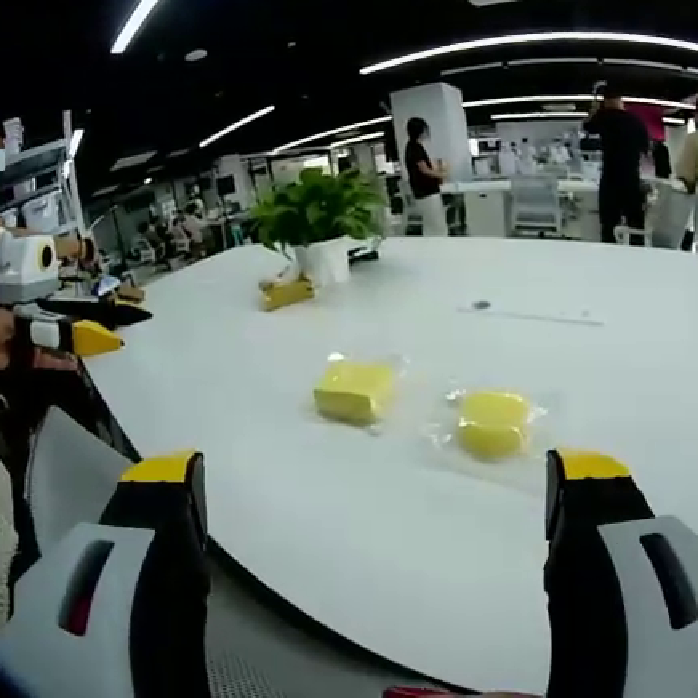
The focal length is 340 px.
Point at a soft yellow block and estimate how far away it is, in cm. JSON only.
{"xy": [353, 393], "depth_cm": 40.0}
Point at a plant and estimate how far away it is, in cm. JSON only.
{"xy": [317, 208], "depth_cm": 78.6}
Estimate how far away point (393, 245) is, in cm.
124.9
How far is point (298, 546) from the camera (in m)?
0.248
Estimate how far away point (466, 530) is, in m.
0.242
